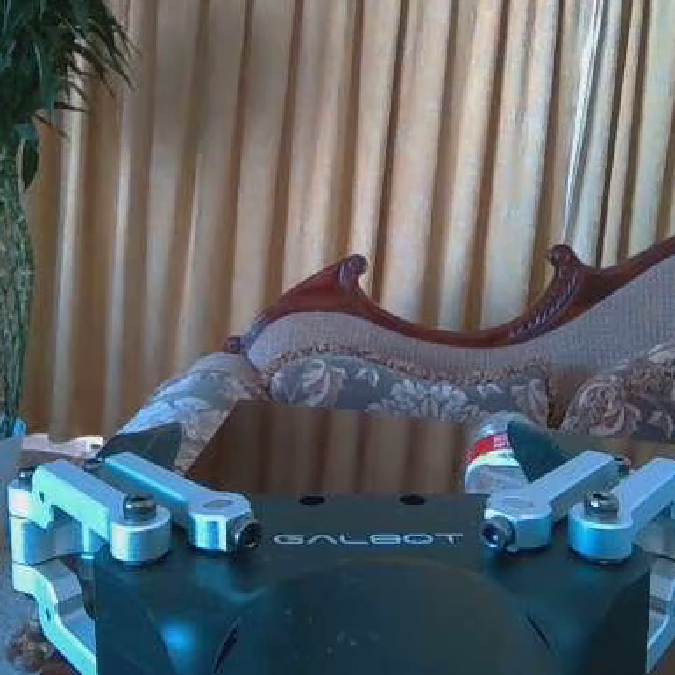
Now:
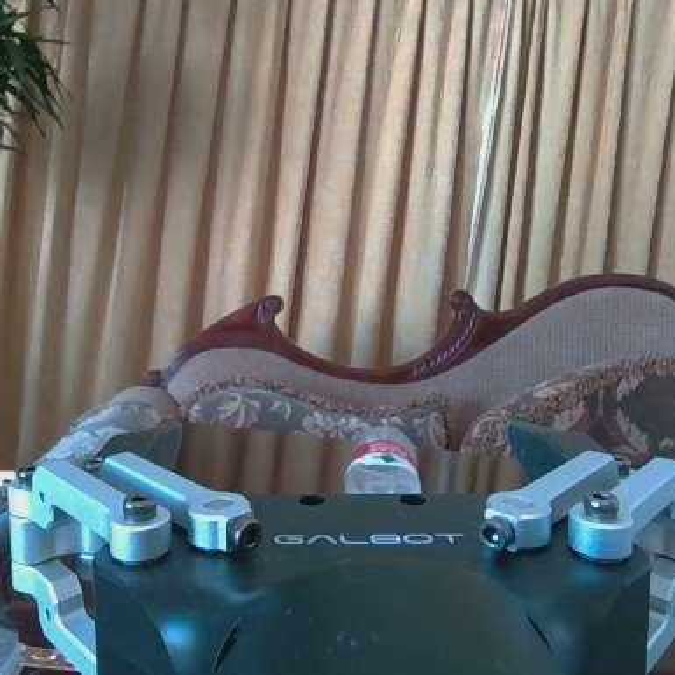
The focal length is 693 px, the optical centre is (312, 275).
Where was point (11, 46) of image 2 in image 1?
[75, 2]
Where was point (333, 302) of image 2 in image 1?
[419, 261]
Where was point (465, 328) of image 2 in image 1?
[566, 286]
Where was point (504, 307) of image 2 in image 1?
[606, 263]
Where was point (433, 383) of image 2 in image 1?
[533, 346]
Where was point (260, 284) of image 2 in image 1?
[341, 244]
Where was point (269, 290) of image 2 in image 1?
[351, 249]
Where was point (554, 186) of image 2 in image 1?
[664, 127]
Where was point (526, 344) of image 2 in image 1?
[637, 303]
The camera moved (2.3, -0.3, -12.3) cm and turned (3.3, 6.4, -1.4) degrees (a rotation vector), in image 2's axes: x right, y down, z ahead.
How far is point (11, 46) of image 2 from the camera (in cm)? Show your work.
Same point in image 1: (75, 2)
Lens distortion: small
Corrected for the turn = (75, 2) rotated by (-3.3, -6.4, 1.4) degrees = (-2, 29)
Shift in y = 29 - 46 = -17 px
Pixels from centre = 29 - 275 = -246 px
Depth = (focal length * move down - pixels from centre * move ahead) / shift = (693 * (-0.3) - (-246) * (-12.3)) / (-17) = (-207.9 - 3025.8) / (-17) = -3233.7 / (-17) = 190.2 cm
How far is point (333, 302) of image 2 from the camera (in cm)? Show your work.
Same point in image 1: (419, 261)
Lens distortion: small
Corrected for the turn = (419, 261) rotated by (-3.3, -6.4, 1.4) degrees = (341, 303)
Shift in x = 341 - 333 = 8 px, too small to triangulate
Depth ~ 255.0 cm
